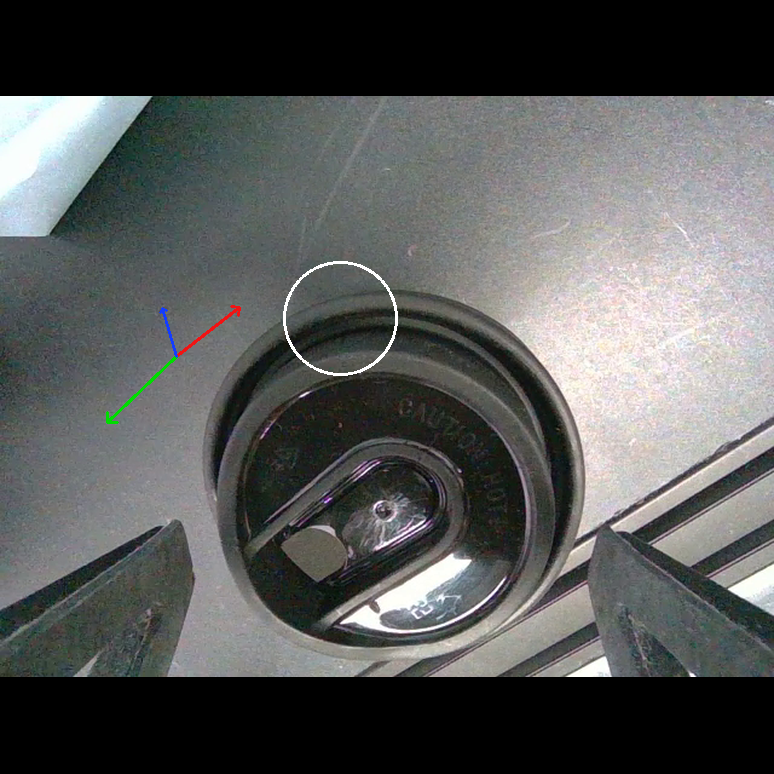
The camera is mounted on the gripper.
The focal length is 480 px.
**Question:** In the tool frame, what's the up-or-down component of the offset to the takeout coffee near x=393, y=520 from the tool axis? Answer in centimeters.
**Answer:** 0.2 centimeters up

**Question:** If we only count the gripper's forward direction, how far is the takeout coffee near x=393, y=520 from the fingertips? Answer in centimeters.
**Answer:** Approximately 0.8 centimeters

